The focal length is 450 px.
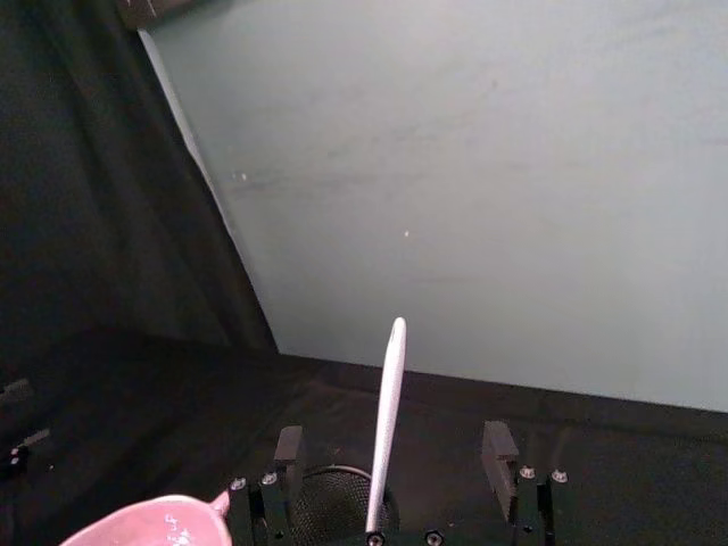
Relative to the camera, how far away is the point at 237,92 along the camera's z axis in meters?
0.804

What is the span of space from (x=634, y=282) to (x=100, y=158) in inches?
36.80

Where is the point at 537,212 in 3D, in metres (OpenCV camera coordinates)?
(0.258, -0.092, 0.660)

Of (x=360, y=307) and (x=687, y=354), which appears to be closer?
(x=687, y=354)

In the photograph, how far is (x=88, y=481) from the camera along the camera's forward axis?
47.8cm

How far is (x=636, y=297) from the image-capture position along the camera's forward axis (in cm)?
65.4

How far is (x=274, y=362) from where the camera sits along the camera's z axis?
58.9cm

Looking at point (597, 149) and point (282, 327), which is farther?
point (282, 327)

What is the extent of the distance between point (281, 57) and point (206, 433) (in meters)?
0.583

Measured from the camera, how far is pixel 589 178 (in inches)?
23.84

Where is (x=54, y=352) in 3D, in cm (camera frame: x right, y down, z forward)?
(-57.3, 14.5, 82.3)

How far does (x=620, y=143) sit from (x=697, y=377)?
14.99 inches

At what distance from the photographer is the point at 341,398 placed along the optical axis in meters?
0.490

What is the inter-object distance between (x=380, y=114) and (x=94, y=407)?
1.944 ft

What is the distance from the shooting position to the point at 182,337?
99.7 centimetres

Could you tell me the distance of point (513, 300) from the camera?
29.56 inches

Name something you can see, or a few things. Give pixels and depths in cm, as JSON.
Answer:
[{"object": "spoon", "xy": [387, 420], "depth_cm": 24.5}]

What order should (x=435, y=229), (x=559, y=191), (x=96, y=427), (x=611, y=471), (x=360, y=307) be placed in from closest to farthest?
(x=611, y=471) < (x=96, y=427) < (x=559, y=191) < (x=435, y=229) < (x=360, y=307)
